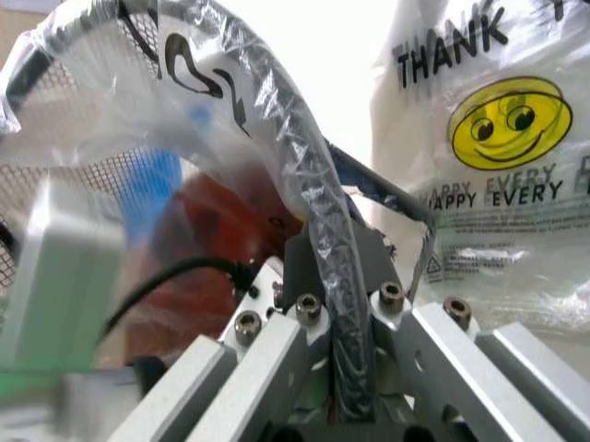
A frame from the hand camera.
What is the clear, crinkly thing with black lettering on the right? It is a plastic bag.
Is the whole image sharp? No, the pale green and white object at the left is blurry, while the gripper's bolts are fairly clear.
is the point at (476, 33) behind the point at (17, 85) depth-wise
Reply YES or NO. YES.
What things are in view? There are clear plastic bags with printing, metal gripper fingers with bolts, a black cable, black mesh, and some blurry red, blue and green items.
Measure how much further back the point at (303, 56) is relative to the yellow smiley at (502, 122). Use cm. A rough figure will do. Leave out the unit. 17
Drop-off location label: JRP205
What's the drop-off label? The drop-off label is JRP205.
